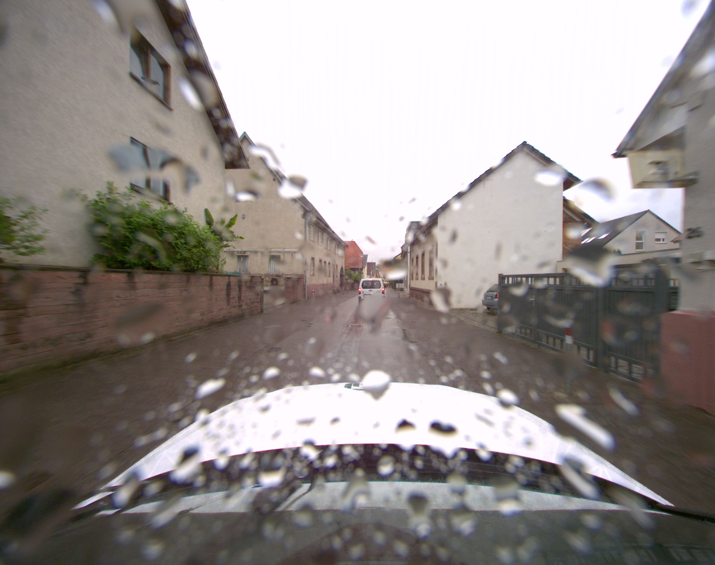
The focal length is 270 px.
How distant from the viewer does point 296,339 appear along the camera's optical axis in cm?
691

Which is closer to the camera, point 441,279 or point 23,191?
point 23,191

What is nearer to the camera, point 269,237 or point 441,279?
point 441,279

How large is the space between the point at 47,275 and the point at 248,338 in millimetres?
3618

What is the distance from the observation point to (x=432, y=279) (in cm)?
1638

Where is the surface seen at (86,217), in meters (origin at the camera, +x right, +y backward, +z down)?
(-5.80, -5.62, -1.31)

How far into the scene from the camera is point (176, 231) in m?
6.41

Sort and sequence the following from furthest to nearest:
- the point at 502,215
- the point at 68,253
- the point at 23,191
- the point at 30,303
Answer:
the point at 502,215 → the point at 68,253 → the point at 23,191 → the point at 30,303

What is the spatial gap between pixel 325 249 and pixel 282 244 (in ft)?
24.8

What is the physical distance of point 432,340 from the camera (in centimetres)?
696

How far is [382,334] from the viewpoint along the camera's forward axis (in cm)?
780

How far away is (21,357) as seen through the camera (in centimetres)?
358

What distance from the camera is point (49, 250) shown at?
437 cm

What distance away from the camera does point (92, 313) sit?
14.7 feet

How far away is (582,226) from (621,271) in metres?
16.0

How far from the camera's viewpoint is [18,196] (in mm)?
4504

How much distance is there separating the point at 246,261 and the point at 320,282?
708 cm

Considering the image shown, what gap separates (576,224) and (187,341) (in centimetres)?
2066

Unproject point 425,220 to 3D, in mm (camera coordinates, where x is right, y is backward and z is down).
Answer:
(3496, -14889, -3333)

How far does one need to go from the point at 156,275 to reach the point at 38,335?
2.30 meters

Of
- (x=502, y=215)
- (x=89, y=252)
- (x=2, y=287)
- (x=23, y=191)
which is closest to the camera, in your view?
(x=2, y=287)

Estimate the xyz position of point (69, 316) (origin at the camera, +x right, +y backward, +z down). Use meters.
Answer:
(-4.55, -4.17, 0.55)

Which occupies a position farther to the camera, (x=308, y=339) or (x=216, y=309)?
(x=216, y=309)
